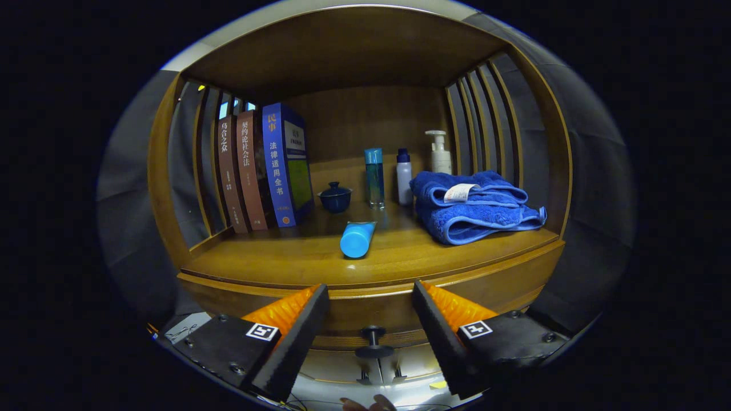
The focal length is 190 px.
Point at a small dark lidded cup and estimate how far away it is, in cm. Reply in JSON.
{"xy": [334, 197], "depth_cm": 36.9}
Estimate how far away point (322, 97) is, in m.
0.406
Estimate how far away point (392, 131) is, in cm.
45.0
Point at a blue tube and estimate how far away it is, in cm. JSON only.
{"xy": [357, 238], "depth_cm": 19.1}
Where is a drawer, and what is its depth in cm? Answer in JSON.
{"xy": [371, 314], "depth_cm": 13.5}
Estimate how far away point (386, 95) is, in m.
0.416
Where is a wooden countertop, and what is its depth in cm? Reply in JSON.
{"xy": [285, 262], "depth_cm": 19.4}
